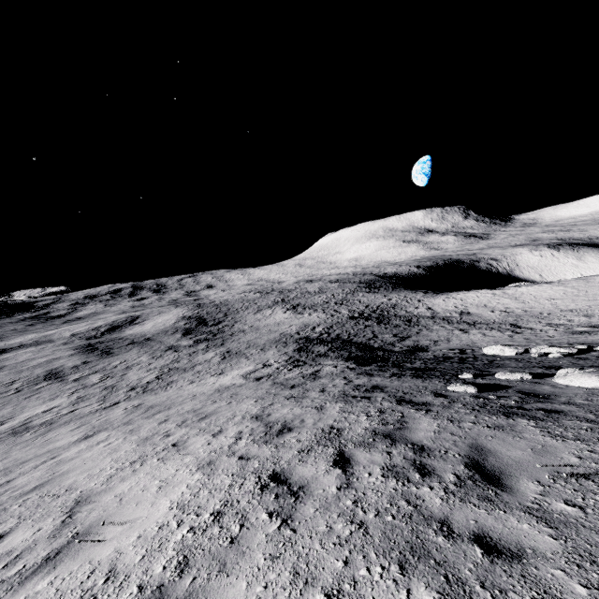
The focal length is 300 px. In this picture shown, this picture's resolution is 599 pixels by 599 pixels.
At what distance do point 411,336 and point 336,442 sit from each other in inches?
1021

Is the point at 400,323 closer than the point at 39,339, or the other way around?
the point at 400,323

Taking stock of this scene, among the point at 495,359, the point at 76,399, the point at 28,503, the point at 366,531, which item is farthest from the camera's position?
the point at 76,399

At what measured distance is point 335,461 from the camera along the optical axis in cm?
479

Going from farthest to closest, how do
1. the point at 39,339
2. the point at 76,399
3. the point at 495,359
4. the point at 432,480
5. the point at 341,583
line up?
the point at 39,339, the point at 76,399, the point at 495,359, the point at 432,480, the point at 341,583

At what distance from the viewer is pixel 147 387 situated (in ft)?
68.6

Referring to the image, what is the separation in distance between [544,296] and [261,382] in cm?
3826

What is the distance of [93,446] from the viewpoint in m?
9.46

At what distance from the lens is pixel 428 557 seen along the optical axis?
8.87ft

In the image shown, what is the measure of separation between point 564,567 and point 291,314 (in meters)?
51.3

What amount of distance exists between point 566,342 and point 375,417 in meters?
17.5

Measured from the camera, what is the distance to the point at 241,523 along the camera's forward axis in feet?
12.0

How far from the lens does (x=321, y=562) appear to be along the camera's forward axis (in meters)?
2.85

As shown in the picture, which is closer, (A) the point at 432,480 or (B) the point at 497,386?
(A) the point at 432,480

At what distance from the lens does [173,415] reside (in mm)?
11492

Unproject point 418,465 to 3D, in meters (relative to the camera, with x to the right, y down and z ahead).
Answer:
(1.71, 2.38, 4.29)

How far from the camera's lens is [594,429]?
457 centimetres

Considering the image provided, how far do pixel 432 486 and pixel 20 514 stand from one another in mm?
7466

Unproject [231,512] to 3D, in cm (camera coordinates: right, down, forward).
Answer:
(-89, 279, 392)

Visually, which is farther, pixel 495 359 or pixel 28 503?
pixel 495 359

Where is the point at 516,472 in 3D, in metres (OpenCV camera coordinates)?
(2.73, 2.18, 3.78)

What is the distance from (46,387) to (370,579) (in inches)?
1323

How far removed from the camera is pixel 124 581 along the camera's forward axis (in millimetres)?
3195
